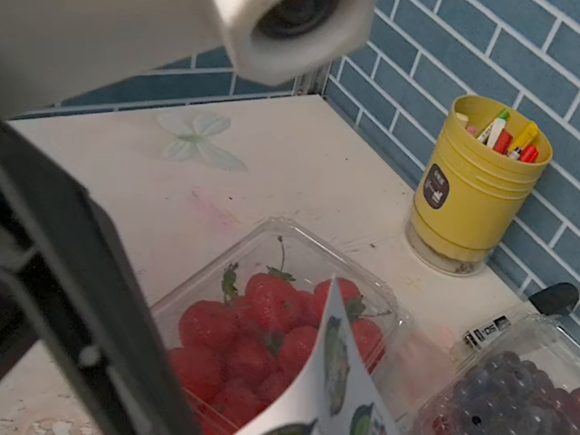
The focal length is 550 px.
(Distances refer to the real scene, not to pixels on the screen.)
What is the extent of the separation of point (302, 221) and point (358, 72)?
0.28 meters

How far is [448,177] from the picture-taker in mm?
541

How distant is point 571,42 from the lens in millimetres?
536

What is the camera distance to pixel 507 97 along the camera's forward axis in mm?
608

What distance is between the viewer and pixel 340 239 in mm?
605

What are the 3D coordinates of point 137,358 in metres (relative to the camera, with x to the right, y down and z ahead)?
(-0.023, 0.021, 0.092)

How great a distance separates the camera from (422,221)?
23.19 inches

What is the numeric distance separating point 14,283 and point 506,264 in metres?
0.65

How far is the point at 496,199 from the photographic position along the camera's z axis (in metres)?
0.53

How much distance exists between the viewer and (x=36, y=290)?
0.293 ft

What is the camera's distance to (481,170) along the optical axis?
1.681 ft

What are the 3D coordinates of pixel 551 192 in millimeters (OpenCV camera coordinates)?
(301, -27, 585)

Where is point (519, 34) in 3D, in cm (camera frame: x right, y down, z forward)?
(25.7, -18.9, 58.2)

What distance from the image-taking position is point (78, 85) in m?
0.12
